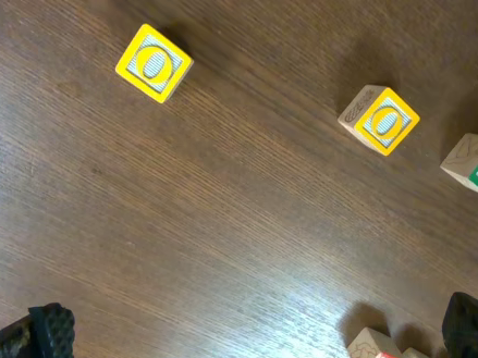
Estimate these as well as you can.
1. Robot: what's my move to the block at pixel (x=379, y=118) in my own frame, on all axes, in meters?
Right 0.079 m, up 0.021 m, forward 0.140 m.
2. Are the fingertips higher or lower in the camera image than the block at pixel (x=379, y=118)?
Lower.
